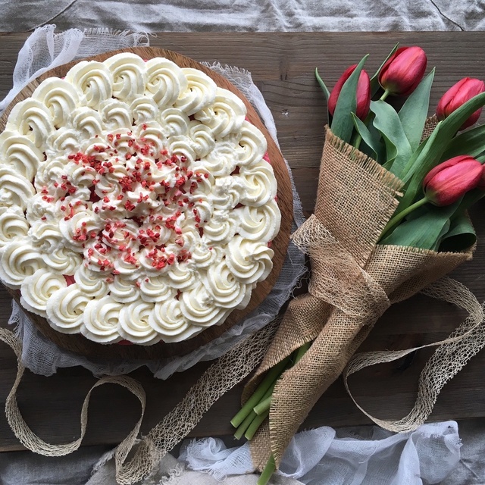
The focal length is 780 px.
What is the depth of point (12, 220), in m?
0.635
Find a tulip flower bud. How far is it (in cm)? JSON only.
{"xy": [452, 179], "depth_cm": 64.2}
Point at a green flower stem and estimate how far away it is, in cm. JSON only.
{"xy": [259, 392], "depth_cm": 72.9}
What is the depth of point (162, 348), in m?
0.688
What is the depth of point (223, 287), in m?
0.651
